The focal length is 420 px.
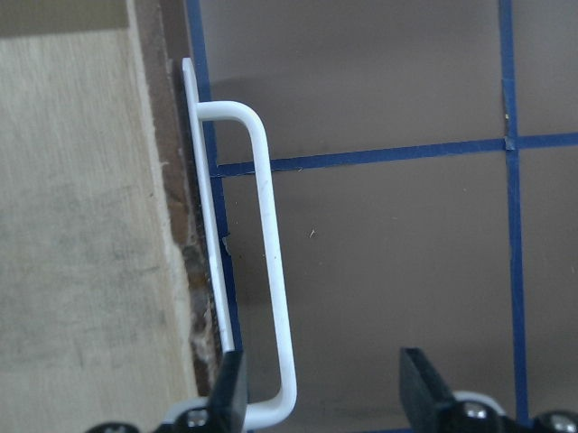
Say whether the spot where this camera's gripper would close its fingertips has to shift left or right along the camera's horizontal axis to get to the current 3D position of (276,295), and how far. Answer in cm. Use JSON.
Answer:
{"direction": "left", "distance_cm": 2.0}

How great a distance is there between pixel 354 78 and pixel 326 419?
288mm

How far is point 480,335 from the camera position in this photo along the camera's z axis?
1.149 feet

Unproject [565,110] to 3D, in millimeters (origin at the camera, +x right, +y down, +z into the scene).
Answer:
(216, -82, 331)

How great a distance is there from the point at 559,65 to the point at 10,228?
0.399 m

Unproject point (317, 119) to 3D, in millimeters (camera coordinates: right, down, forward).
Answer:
(18, -75, 334)

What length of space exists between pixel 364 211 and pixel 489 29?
171 millimetres

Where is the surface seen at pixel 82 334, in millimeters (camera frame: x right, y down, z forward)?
(-122, 69, 240)

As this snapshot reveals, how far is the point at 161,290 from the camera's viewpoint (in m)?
0.241

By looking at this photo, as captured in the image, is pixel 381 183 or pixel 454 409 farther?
pixel 381 183

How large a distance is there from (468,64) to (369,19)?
85 millimetres

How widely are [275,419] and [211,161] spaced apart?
0.202 metres

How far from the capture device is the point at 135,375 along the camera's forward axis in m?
0.244

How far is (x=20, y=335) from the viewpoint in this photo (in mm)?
236

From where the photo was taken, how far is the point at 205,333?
181 mm

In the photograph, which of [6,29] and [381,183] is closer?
[6,29]

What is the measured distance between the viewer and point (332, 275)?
1.138 feet

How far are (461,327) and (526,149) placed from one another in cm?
15.6

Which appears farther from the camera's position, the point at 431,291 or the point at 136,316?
the point at 431,291

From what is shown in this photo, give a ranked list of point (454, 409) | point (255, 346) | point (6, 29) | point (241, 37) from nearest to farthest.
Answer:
point (454, 409), point (6, 29), point (241, 37), point (255, 346)

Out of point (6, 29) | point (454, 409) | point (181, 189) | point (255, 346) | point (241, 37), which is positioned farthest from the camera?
point (255, 346)

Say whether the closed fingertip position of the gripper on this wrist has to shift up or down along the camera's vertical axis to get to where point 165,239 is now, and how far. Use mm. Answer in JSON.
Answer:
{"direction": "up", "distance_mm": 49}

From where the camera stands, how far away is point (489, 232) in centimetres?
34.1

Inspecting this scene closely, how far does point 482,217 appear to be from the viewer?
33.9 cm

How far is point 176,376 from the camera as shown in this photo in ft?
0.807

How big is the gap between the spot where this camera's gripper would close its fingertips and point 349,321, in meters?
0.197

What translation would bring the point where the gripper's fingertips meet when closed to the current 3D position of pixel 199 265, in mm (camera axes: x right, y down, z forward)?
(-52, -38, 20)
